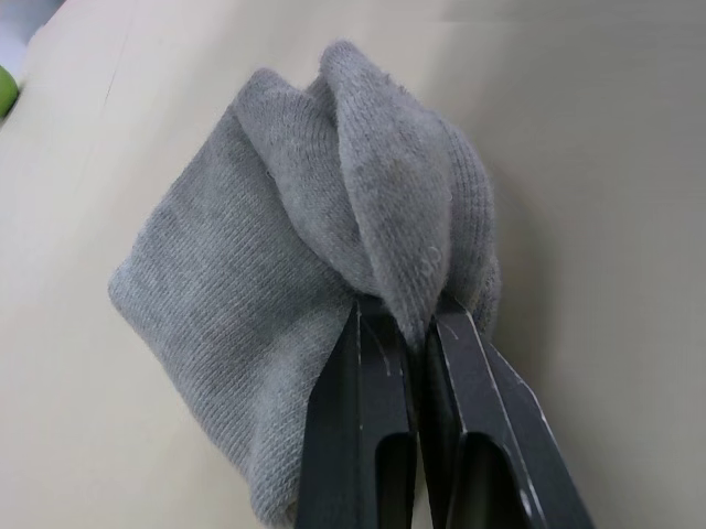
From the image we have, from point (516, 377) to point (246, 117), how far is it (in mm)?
83

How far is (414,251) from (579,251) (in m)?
0.045

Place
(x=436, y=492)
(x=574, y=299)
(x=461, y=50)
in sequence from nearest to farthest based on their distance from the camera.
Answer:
(x=436, y=492)
(x=574, y=299)
(x=461, y=50)

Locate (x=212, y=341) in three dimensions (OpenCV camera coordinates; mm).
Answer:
(-32, 18, 100)

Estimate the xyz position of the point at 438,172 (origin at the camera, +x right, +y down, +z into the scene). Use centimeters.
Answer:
(1.5, -1.6, 7.7)

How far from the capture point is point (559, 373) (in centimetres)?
8.7

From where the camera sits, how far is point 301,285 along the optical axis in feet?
0.322

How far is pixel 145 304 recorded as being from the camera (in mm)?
113

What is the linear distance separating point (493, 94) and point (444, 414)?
10.5 cm

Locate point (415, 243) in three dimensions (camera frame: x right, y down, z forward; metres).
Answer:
(0.010, -0.003, 0.073)

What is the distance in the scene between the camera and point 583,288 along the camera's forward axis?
0.091 meters

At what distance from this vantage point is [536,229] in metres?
0.100

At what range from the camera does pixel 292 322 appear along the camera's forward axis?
0.098 m

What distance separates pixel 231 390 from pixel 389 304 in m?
0.045

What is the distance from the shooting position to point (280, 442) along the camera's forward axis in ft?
0.249

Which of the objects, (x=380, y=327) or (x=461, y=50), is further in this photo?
(x=461, y=50)

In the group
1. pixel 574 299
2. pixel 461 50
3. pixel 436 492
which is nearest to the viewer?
pixel 436 492

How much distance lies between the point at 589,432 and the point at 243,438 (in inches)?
2.71

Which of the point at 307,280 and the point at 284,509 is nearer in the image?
the point at 284,509

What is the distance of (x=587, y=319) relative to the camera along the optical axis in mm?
89

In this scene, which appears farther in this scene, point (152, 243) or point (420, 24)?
point (420, 24)

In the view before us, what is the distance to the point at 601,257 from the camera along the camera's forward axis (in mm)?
92
